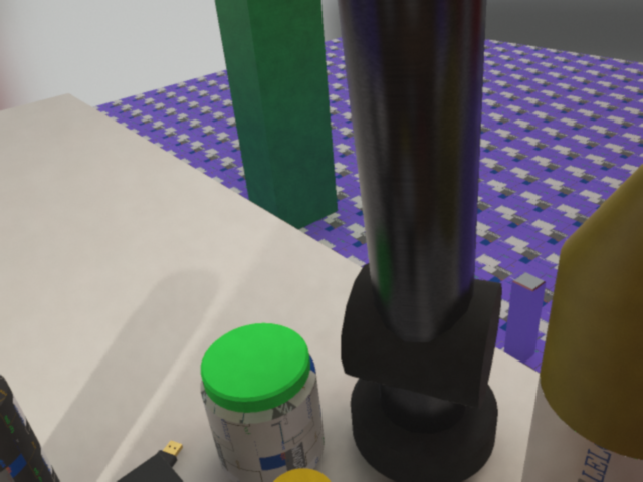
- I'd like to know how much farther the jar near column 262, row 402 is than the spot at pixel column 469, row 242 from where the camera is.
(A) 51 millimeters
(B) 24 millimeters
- (A)
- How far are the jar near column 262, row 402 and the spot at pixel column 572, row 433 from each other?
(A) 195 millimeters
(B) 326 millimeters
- (A)
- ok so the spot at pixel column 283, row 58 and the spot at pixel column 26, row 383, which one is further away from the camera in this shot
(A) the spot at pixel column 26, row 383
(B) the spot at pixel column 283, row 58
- (B)
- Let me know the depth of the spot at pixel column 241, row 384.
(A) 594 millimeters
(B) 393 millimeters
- (B)
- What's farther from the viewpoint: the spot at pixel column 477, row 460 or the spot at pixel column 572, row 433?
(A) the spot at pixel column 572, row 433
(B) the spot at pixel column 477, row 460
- (B)
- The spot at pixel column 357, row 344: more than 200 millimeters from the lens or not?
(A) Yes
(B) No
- (A)
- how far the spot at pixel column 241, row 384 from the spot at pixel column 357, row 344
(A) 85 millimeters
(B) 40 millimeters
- (A)
